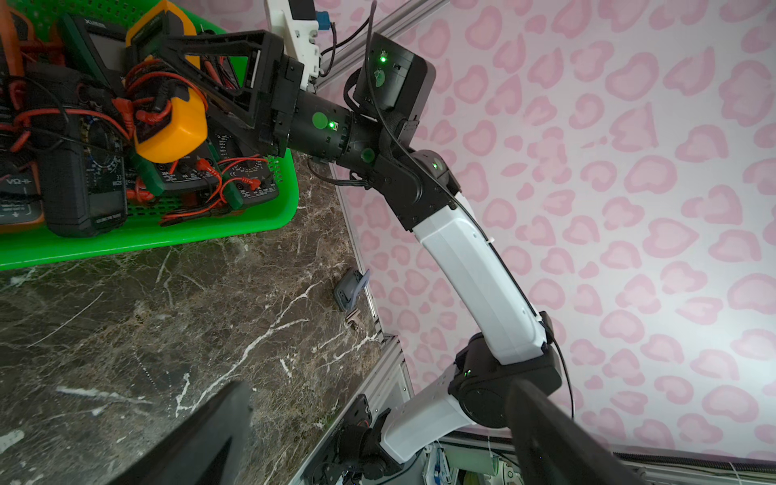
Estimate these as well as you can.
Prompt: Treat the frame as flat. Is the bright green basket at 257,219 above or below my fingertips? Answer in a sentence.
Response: In the frame, the bright green basket at 257,219 is above the fingertips.

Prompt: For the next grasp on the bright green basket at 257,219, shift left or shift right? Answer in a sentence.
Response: Relative to the gripper, the bright green basket at 257,219 is on the left.

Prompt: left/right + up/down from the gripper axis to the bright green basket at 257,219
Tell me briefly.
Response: You'd move 16.7 cm left and 5.5 cm down.

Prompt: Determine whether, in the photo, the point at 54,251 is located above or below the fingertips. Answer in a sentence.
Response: The point at 54,251 appears above the fingertips in the photo.

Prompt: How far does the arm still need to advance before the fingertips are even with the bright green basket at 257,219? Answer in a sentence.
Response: Measured along the approach axis, the fingertips are short of the bright green basket at 257,219 by 28.5 cm.

